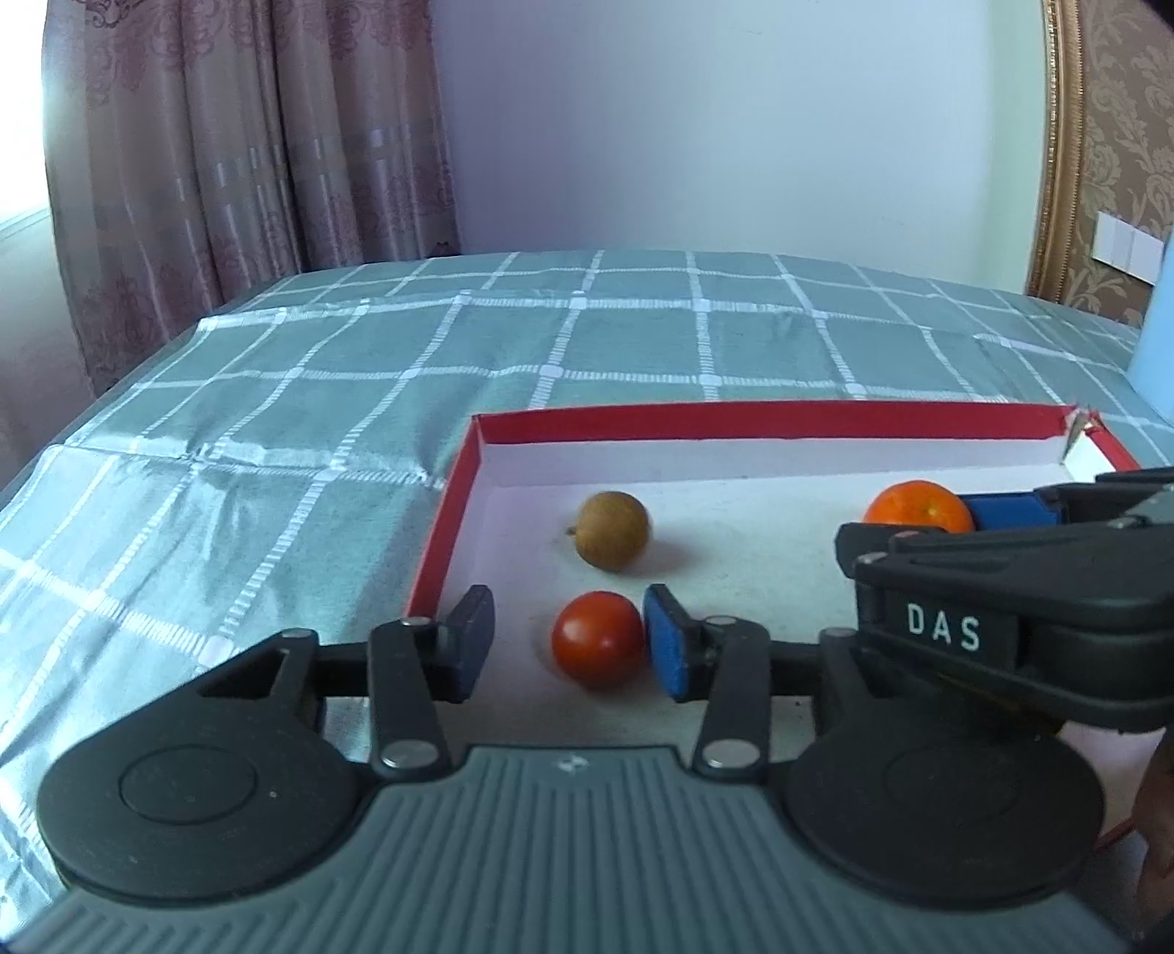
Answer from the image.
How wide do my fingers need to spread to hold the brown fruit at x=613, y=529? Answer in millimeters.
about 26 millimeters
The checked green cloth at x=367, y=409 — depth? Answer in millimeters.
about 289 millimeters
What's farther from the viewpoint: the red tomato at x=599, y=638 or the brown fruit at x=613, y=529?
the brown fruit
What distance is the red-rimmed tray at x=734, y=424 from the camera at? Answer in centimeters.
about 21.5 centimeters
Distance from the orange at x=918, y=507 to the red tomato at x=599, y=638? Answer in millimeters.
about 114 millimeters
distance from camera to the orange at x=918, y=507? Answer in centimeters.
about 15.7 centimeters
